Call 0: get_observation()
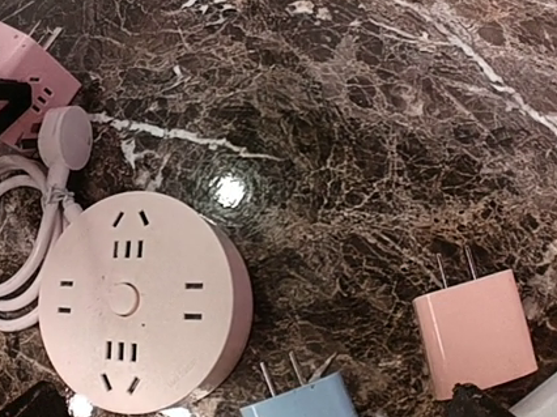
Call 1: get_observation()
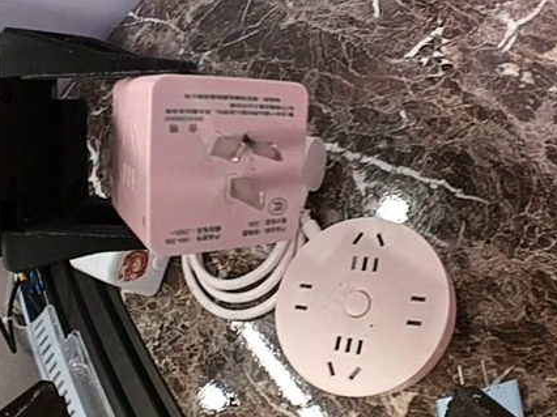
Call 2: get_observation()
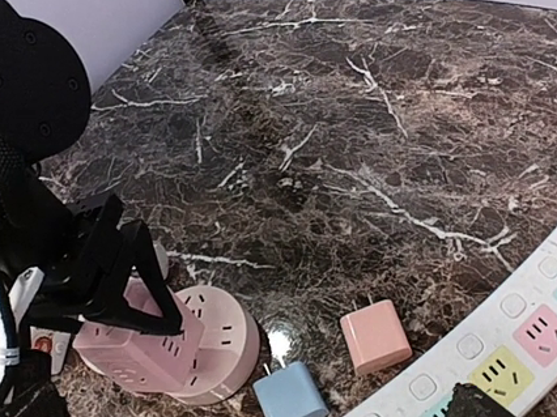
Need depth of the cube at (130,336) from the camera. About 25.4 centimeters
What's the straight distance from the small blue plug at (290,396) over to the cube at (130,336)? About 12.3 centimeters
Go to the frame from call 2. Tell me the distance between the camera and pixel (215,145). About 53.8 centimeters
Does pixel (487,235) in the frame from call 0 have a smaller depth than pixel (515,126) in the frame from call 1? Yes
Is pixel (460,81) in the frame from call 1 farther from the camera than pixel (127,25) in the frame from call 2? No
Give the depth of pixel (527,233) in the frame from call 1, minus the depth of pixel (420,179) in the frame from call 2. -17.4 centimeters
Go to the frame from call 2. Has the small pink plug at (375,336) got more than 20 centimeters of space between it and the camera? Yes
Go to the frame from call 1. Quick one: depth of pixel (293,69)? About 36.6 centimeters
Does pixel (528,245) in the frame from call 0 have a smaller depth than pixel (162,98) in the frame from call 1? No
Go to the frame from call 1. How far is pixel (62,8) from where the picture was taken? About 54.9 centimeters
